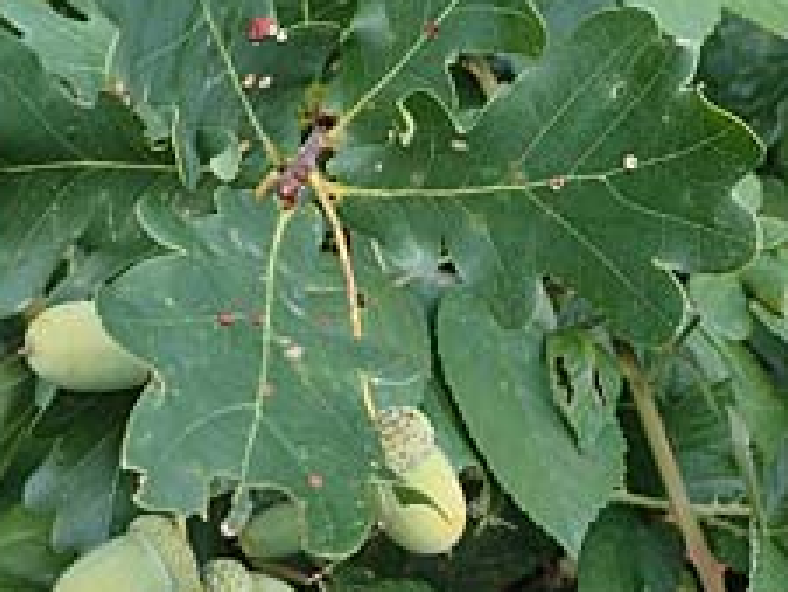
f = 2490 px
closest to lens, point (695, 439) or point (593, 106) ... point (593, 106)
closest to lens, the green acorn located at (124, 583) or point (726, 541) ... green acorn located at (124, 583)
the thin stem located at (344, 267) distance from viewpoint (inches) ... 16.6
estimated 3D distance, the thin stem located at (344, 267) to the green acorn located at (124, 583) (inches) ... 2.9
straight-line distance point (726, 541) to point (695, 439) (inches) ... 0.9
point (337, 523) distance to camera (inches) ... 15.0
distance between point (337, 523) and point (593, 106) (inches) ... 3.2
